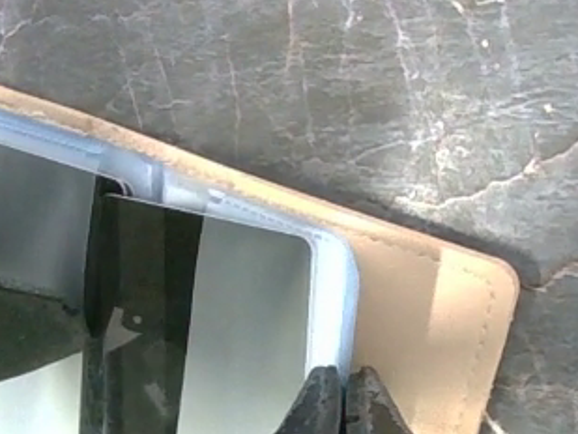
<question>What's the range from the camera to pixel [447, 66]? Tell me briefly.</question>
<answer>Pixel [447, 66] lies at roughly 0.140 metres from the camera.</answer>
<question>Tell me the distance from the viewpoint to pixel [335, 159]. Tell me briefly.</question>
<answer>The camera depth at pixel [335, 159] is 0.155 metres.</answer>
<question>Is pixel [223, 36] more remote from the camera than pixel [552, 405]?</question>
<answer>yes</answer>
<question>How much more remote from the camera is pixel [14, 365] than pixel [296, 161]? Answer in a sentence.</question>
<answer>Measured from the camera, pixel [14, 365] sits behind pixel [296, 161] by 0.024 metres.</answer>
<question>How much distance separates the camera from pixel [309, 260]? Answer in a sentence.</question>
<answer>From the viewpoint of this photo, pixel [309, 260] is 0.157 metres away.</answer>
<question>Length of the straight line joining pixel [14, 365] and pixel [296, 161]? Answer in a sentence.</question>
<answer>Taking depth into account, pixel [14, 365] and pixel [296, 161] are 0.080 metres apart.</answer>
<question>what's the real distance pixel [335, 159] to pixel [447, 66]
Tell me briefly.</question>
<answer>The distance from pixel [335, 159] to pixel [447, 66] is 0.028 metres.</answer>
